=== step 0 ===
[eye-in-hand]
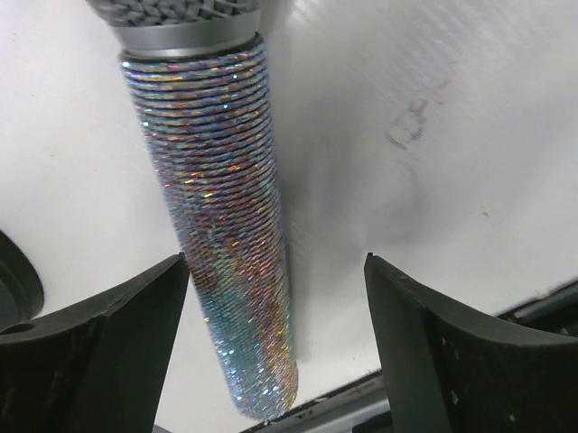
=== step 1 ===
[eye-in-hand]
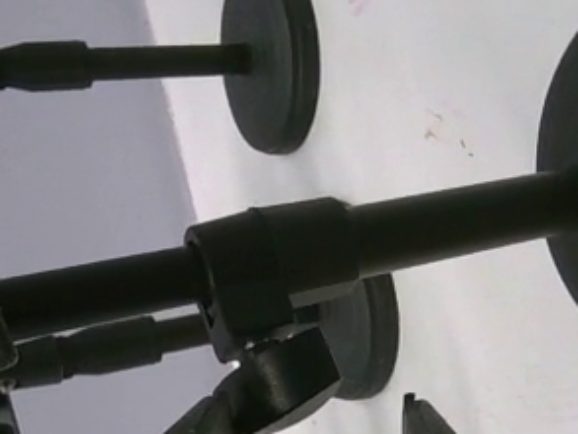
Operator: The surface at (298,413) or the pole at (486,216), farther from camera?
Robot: the pole at (486,216)
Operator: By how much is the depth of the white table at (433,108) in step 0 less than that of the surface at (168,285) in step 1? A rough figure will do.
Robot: 3 centimetres
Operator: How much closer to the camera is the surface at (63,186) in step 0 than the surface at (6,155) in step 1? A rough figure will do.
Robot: 48 centimetres
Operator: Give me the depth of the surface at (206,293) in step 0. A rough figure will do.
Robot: 14 centimetres
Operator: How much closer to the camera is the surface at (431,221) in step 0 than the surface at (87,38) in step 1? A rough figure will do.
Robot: 56 centimetres
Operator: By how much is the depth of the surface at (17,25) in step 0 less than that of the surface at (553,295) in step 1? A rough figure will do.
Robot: 15 centimetres
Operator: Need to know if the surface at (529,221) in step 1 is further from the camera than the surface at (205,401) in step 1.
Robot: yes
